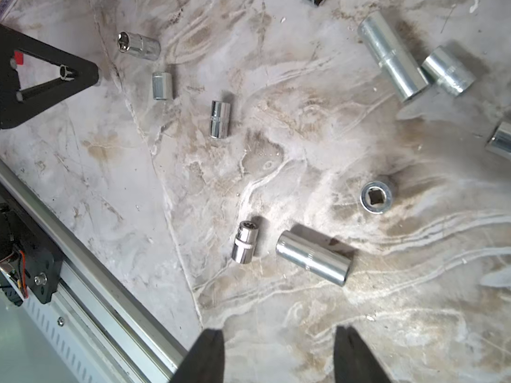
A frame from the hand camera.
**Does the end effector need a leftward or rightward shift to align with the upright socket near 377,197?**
right

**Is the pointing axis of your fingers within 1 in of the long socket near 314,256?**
nope

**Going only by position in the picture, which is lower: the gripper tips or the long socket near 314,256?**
the gripper tips

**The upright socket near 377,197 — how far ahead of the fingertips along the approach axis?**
~8.2 cm

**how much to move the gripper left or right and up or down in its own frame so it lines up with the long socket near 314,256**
right by 2.0 cm, down by 4.7 cm

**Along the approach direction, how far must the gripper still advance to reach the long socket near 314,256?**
~8.9 cm

